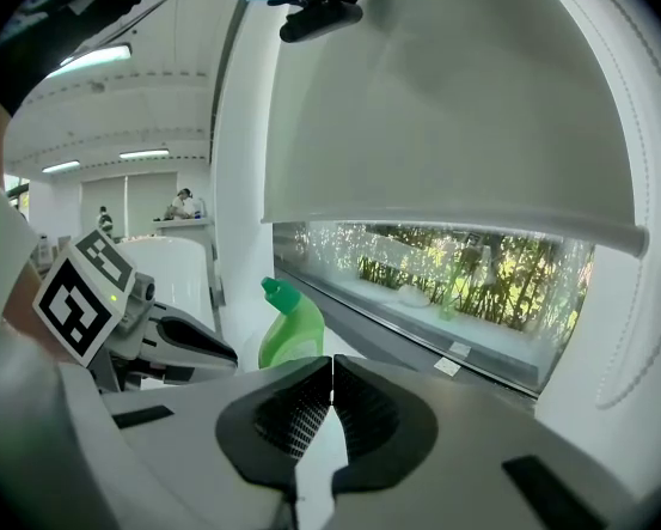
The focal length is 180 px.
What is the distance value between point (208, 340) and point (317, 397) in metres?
0.14

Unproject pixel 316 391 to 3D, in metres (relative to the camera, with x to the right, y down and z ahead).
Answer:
(-0.008, 0.068, 0.085)

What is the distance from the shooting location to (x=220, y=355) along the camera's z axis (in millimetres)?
160

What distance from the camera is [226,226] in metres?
0.56

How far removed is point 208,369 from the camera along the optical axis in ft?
0.47

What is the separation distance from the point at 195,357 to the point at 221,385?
0.12 metres

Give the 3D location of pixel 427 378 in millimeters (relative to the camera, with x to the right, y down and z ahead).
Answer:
(44, 52, 69)

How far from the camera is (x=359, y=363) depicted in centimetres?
9.1

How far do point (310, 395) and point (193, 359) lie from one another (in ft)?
0.44

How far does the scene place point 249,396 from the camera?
0.185 ft

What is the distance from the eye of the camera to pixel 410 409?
5.0 cm

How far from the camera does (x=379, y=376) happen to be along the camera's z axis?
7.4 cm

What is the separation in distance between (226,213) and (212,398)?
2.086 feet

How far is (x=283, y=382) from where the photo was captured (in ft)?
0.23

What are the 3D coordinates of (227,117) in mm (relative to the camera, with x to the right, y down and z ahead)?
(-364, -521, 479)

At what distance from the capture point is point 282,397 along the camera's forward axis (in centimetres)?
6.2
